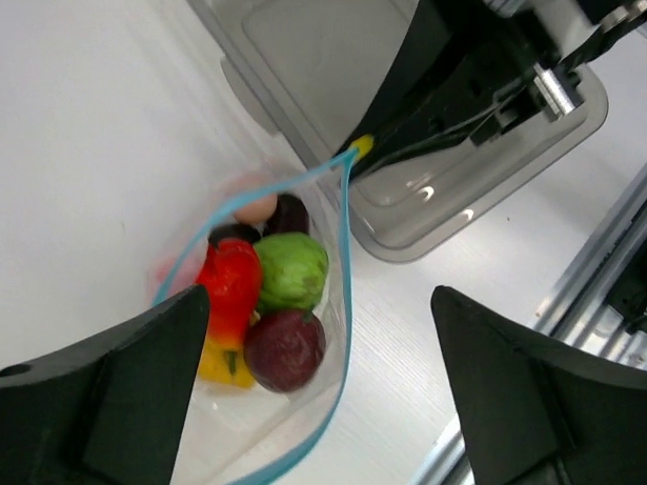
Range to the spot at pixel column 41, row 235? Give it in centimeters. Leave out the unit.
42.2
Range to the spot at pixel column 126, row 448? Give it in centimeters. Leave out the unit.
8.8
Range to the spot at pixel column 47, row 139? Give it in centimeters. Leave out the unit.
44.3
Range to the spot at pixel column 38, row 415? Give it in centimeters. Leave out the unit.
6.1
